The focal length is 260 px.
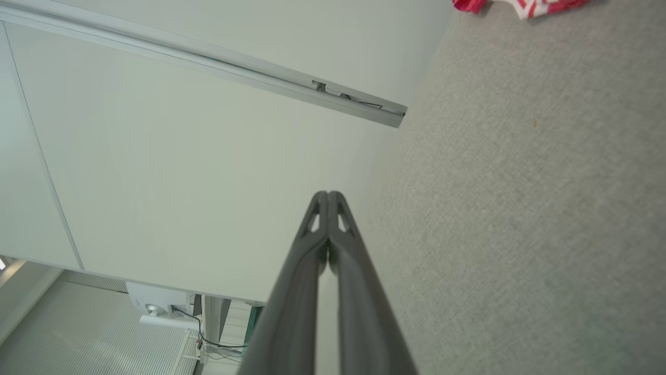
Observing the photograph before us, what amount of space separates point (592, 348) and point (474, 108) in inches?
7.15

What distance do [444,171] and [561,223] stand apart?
114mm

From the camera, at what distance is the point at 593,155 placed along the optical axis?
12.5cm

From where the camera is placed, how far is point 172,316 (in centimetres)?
155.9

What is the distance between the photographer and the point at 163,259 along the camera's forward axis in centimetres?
103.1

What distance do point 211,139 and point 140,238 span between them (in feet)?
1.835

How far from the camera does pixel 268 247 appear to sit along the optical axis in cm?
100.2

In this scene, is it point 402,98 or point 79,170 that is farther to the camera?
point 79,170

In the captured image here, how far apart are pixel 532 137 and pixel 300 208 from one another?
0.769 m

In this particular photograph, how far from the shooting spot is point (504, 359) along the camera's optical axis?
0.478 ft

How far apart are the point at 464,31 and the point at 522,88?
0.144 m

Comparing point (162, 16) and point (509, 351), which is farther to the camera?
point (162, 16)

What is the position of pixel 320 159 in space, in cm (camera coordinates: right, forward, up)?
(-3.1, 77.4, 7.8)

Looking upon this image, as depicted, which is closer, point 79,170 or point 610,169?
point 610,169

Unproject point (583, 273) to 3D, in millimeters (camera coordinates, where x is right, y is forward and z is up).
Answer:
(123, 119, -43)

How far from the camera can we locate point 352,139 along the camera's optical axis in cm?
73.8

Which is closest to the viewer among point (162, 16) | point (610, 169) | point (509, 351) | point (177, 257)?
point (610, 169)

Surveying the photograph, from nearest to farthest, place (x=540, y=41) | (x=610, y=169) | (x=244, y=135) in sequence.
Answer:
1. (x=610, y=169)
2. (x=540, y=41)
3. (x=244, y=135)

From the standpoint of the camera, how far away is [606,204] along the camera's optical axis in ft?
0.380

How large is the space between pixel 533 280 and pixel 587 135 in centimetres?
8.4

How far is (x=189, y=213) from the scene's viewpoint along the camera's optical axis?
2.923 feet

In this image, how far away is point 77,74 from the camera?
2.026ft

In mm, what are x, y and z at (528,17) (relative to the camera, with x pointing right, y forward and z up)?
(140, 173, 118)
